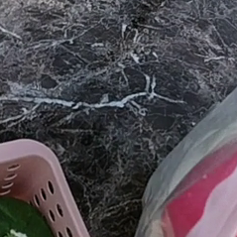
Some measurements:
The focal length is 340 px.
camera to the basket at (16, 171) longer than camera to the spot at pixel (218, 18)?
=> no
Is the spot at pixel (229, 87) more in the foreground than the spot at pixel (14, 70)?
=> no
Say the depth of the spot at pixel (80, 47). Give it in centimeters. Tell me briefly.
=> About 35.5 centimetres from the camera.
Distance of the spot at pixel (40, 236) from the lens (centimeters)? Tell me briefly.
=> 19.7 centimetres.
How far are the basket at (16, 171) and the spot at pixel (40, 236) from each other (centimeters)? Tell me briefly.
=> About 4.2 centimetres.
